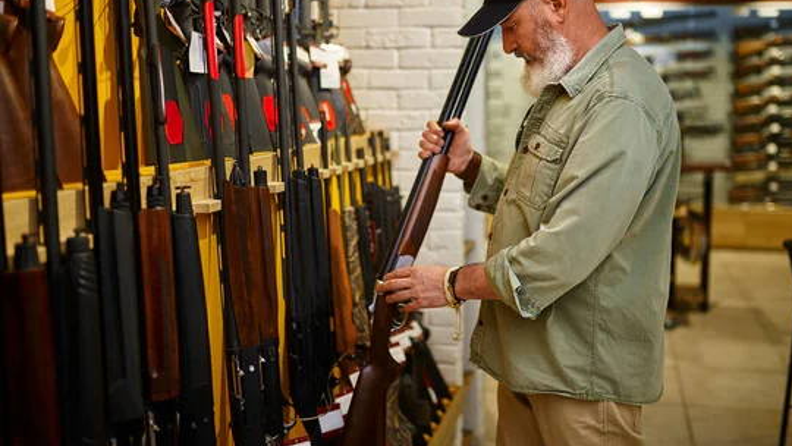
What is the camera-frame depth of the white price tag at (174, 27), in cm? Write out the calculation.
Edge pixels: (162, 8), (184, 44)
Physical size parallel to the image plane ~ 9.6 cm
Size in pixels = sqrt((184 - 162)**2 + (44 - 8)**2) = 42 px
Focal length ~ 810 px
Depth = focal length * physical size / size in pixels = 810 * 9.6 / 42 = 185.1 cm
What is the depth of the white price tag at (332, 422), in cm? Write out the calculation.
Edge pixels: (318, 422), (343, 416)
Physical size parallel to the image plane ~ 7.1 cm
Size in pixels = sqrt((343 - 318)**2 + (422 - 416)**2) = 26 px
Depth = focal length * physical size / size in pixels = 810 * 7.1 / 26 = 221.2 cm
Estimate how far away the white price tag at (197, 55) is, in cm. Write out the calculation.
Edge pixels: (194, 30), (198, 74)
Physical size parallel to the image plane ~ 10.1 cm
Size in pixels = sqrt((198 - 194)**2 + (74 - 30)**2) = 44 px
Depth = focal length * physical size / size in pixels = 810 * 10.1 / 44 = 185.9 cm
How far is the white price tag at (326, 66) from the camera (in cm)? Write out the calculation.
Edge pixels: (325, 44), (325, 89)
Physical size parallel to the image plane ~ 15.6 cm
Size in pixels = 89 - 44 = 45 px
Depth = focal length * physical size / size in pixels = 810 * 15.6 / 45 = 280.8 cm
